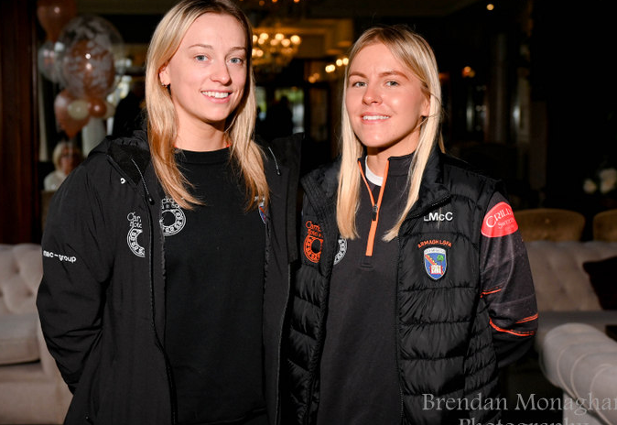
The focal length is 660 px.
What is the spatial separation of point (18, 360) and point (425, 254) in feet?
8.48

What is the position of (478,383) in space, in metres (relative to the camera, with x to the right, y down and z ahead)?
(0.41, 0.41, 1.60)

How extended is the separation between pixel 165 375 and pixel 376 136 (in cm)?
74

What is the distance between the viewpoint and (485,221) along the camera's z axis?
1.57m

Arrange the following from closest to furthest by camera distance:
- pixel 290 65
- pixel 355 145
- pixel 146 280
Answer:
pixel 146 280 < pixel 355 145 < pixel 290 65

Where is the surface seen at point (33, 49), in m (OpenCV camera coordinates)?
(-1.94, -1.15, 4.58)

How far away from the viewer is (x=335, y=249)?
5.29ft

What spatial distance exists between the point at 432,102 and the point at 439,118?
0.05 m

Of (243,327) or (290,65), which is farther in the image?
(290,65)

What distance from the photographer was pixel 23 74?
178 inches

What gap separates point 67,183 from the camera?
1.47m

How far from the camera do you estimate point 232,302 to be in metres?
1.51

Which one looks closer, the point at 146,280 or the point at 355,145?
the point at 146,280

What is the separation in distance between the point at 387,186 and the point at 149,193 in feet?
1.96

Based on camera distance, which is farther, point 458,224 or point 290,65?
point 290,65

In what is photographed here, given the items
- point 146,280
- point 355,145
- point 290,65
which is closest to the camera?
point 146,280

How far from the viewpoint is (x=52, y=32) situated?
559 centimetres

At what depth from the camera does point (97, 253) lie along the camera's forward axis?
4.74 ft

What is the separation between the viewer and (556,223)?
4546 mm

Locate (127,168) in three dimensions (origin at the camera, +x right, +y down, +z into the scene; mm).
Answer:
(-409, -100, 1479)

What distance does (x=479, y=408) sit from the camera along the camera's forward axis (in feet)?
5.20

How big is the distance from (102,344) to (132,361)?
0.09 m

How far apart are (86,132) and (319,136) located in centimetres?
559
